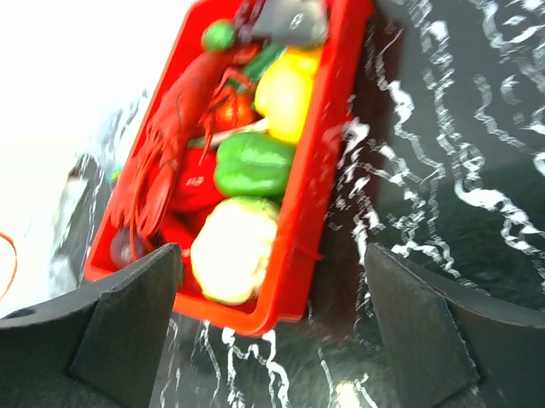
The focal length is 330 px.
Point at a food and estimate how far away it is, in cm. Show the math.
Position in the image: (232, 246)
Opposite edges: (217, 301), (245, 197)
Span in pixels = √((245 − 217)² + (301 − 197)²) = 108 px
True span ≈ 9.3 cm
Depth = focal length × true span ÷ span in pixels = 330 × 9.3 ÷ 108 = 28.4 cm
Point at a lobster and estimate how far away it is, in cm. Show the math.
Position in the image: (188, 106)
Opposite edges: (124, 226), (238, 46)
Span in pixels = √((238 − 124)² + (226 − 46)²) = 213 px
True span ≈ 27.1 cm
Depth = focal length × true span ÷ span in pixels = 330 × 27.1 ÷ 213 = 42.0 cm
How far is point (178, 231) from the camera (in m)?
0.394
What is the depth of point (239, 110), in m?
0.398
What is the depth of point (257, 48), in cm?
43.3
